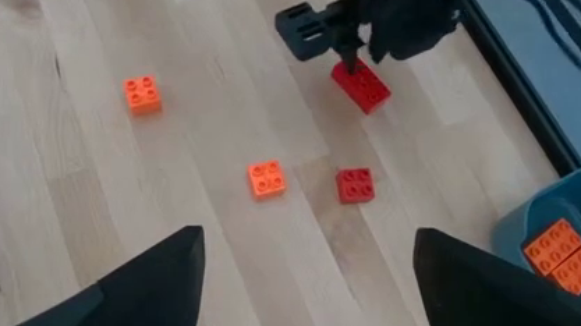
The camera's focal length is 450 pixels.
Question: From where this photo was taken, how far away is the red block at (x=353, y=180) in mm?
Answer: 462 millimetres

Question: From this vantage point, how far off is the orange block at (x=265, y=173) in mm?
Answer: 451 millimetres

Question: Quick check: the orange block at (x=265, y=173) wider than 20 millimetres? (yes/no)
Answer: yes

